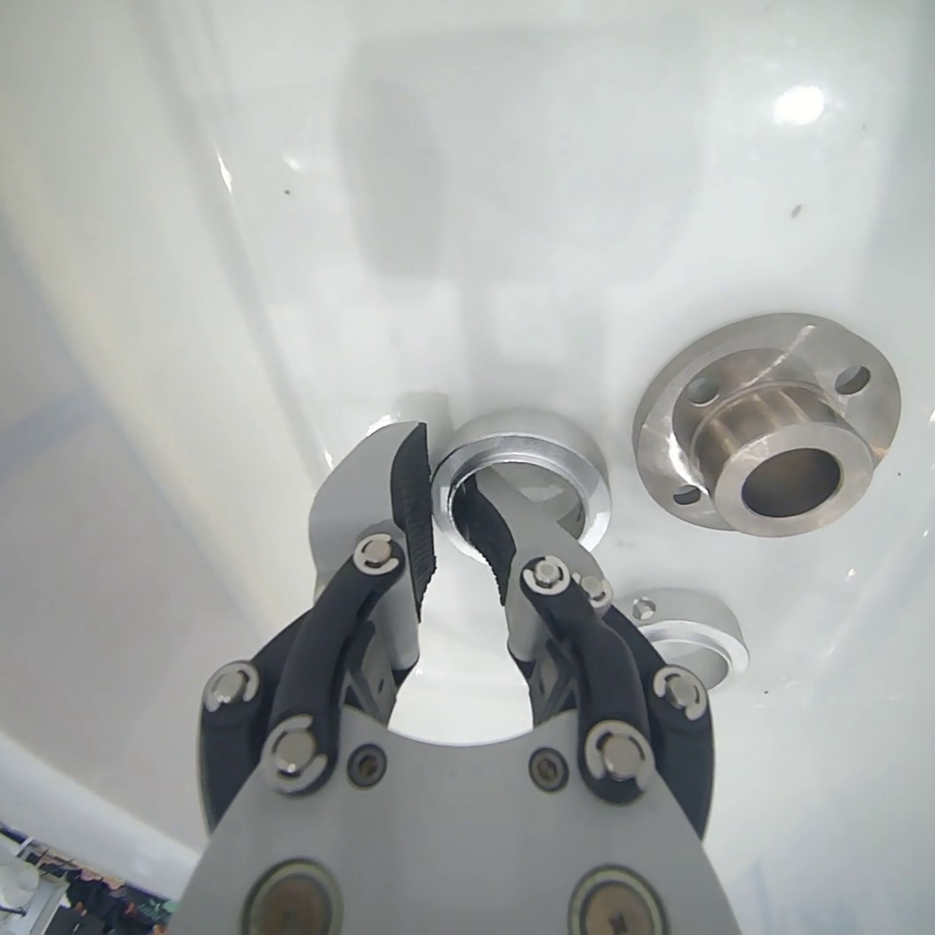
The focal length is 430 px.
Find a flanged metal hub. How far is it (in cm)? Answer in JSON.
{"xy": [767, 428], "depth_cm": 8.2}
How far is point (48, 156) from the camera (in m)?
0.10
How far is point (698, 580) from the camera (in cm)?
13.7
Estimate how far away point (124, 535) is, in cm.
14.2
